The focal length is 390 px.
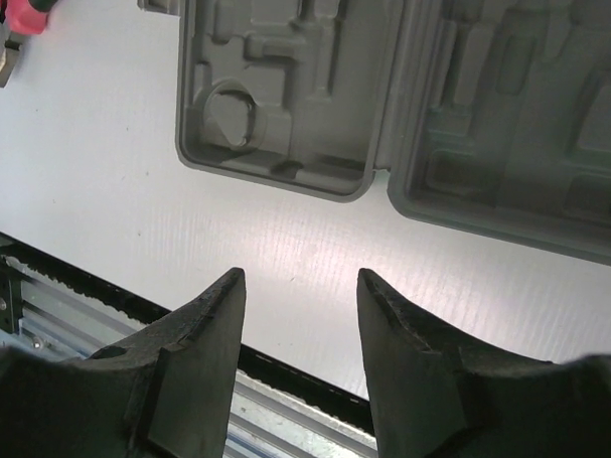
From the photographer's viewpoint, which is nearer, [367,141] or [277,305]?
[367,141]

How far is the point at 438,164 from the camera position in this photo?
0.188 m

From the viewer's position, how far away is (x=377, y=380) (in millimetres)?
108

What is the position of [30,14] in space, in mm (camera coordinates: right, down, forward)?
(-191, -149, 272)

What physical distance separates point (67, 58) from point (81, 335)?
9.33 inches

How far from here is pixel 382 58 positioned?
0.188 m

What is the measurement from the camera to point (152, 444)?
0.204ft

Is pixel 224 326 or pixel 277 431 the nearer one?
pixel 224 326

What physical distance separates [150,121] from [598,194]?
26.1 centimetres

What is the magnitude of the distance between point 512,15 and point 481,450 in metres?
0.172

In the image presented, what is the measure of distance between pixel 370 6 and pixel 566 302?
171 mm

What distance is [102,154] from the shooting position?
0.296 metres

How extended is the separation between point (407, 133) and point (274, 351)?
170 mm

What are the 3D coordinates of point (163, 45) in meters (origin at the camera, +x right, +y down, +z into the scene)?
(-0.091, -0.118, 0.251)

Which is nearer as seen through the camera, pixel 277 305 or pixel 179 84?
pixel 179 84

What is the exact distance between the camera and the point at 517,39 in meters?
0.164

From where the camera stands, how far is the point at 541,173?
0.175 m

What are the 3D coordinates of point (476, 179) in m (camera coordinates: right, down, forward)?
(0.081, -0.023, 0.186)

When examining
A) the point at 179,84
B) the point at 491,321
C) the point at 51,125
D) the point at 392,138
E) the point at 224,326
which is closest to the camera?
the point at 224,326

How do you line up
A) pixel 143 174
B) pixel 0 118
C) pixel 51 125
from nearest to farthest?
pixel 143 174
pixel 51 125
pixel 0 118

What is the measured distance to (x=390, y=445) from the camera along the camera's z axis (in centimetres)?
9.5

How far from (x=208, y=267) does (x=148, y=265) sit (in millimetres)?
59

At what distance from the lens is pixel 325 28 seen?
19.6 cm
